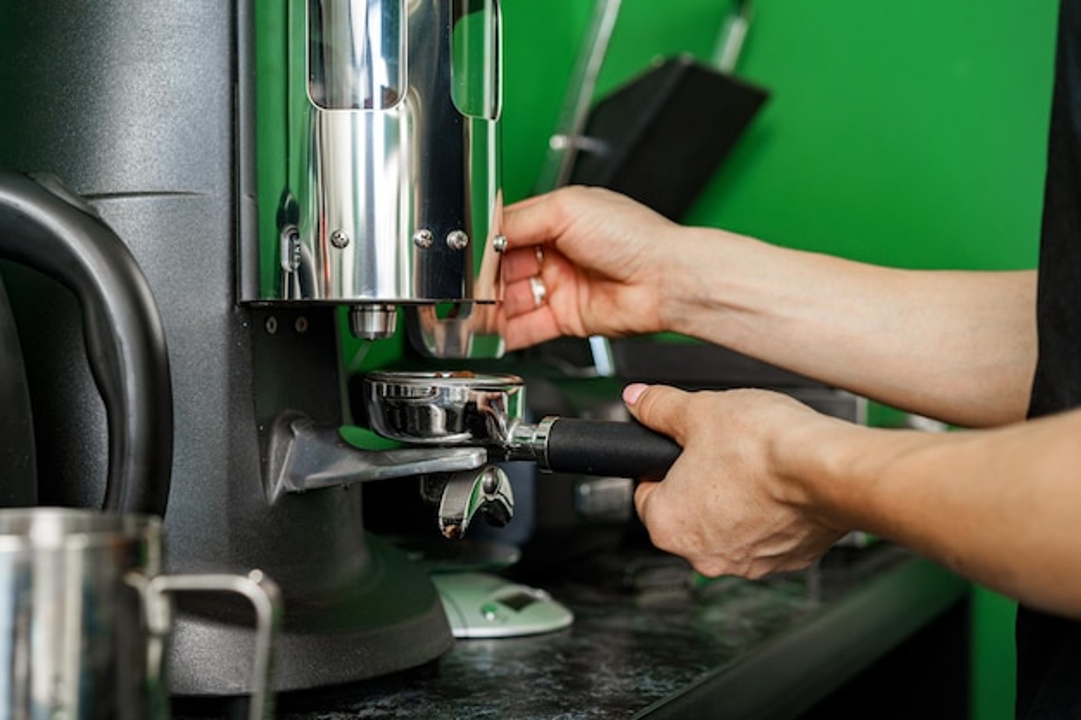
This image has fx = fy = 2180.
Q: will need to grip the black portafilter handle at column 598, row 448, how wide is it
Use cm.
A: 2.5 centimetres.
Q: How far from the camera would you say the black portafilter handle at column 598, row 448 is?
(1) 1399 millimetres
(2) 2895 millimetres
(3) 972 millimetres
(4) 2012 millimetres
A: 3
